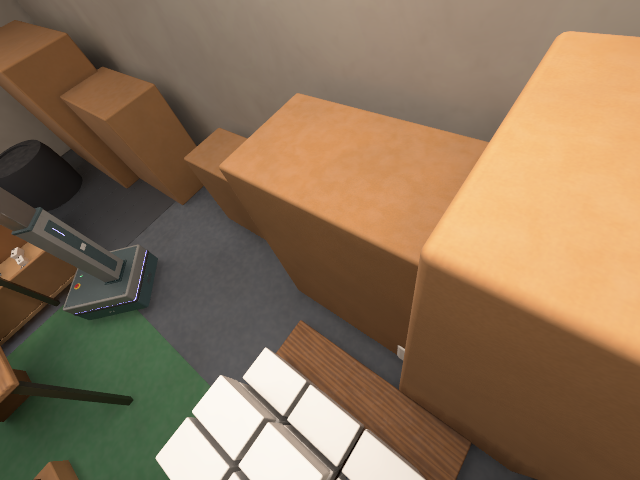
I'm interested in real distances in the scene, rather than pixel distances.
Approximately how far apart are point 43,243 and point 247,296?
1.224 meters

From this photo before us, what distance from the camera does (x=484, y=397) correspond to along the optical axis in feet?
2.369

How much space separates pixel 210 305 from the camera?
2.200 metres

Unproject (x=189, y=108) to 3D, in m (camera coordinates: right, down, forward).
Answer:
(-1.050, -1.058, 2.406)

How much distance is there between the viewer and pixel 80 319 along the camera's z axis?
7.740 feet

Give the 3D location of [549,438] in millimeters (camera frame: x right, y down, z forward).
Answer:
(504, 436, 657)

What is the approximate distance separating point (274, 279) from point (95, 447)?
1.471 metres

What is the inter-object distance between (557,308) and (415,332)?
36.3 cm

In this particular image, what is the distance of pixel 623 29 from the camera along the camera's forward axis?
0.665 m

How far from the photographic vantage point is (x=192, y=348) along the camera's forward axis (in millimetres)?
2048

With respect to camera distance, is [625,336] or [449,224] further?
[449,224]

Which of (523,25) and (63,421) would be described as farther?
(63,421)

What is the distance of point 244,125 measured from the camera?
206.4cm

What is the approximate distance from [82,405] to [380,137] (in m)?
2.486

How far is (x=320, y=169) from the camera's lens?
3.328ft

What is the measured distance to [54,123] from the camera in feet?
8.332

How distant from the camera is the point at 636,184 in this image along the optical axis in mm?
384

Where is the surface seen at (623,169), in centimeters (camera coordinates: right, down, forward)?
(40.5, -9.4, 39.9)

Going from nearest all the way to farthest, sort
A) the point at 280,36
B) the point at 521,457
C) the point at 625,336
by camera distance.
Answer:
the point at 625,336, the point at 521,457, the point at 280,36

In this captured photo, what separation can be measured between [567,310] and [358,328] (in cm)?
159.9

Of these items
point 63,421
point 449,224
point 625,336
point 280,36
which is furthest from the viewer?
point 63,421

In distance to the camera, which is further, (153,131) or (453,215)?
(153,131)

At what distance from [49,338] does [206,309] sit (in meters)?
1.302
